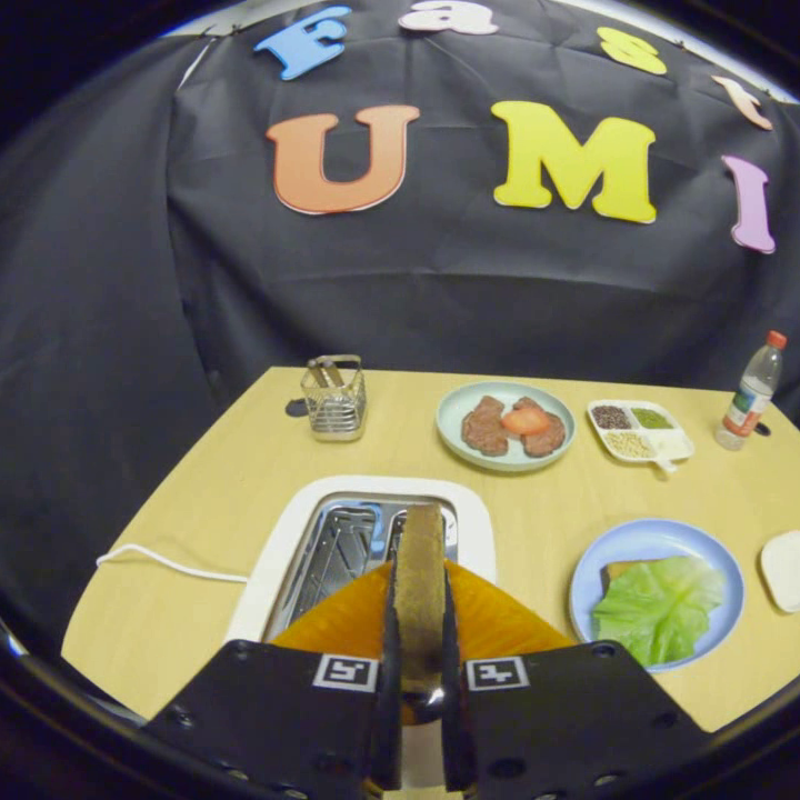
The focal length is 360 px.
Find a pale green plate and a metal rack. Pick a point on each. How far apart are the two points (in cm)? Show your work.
Pale green plate: pixel (456, 428), depth ≈ 52.4 cm
Metal rack: pixel (333, 399), depth ≈ 46.1 cm
Offset in the image plane ≈ 17.1 cm
Depth offset = 52.4 - 46.1 = 6.3 cm
Distance = √(offset in the image plane² + depth offset²) = √(17.1² + 6.3²) = 18.2 cm
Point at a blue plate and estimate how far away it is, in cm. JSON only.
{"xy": [658, 545], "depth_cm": 31.2}
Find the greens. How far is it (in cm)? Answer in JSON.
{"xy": [658, 607], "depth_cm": 22.7}
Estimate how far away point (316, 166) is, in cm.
53.3
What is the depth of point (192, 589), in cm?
25.5
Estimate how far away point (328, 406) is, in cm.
46.7
